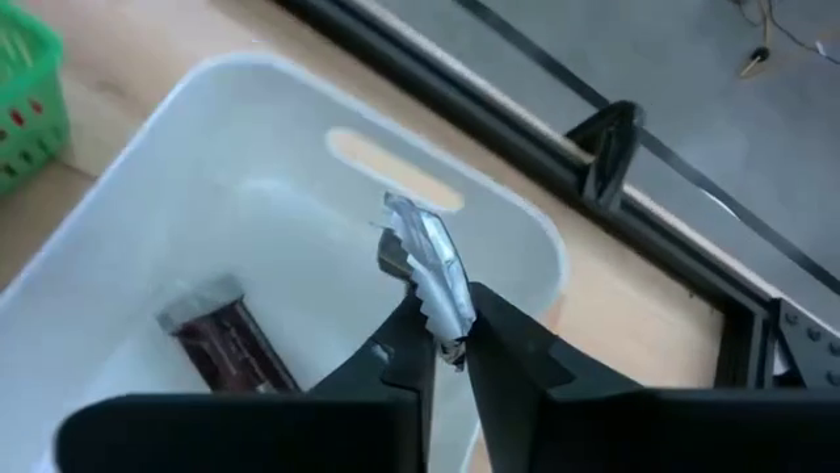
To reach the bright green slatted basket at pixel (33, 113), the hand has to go left.
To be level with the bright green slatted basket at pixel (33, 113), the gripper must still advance 0.06 m.
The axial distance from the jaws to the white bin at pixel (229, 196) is 0.09 m.
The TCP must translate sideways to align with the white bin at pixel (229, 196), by 0.10 m left.
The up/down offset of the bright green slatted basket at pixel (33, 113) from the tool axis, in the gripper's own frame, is 0.04 m up.
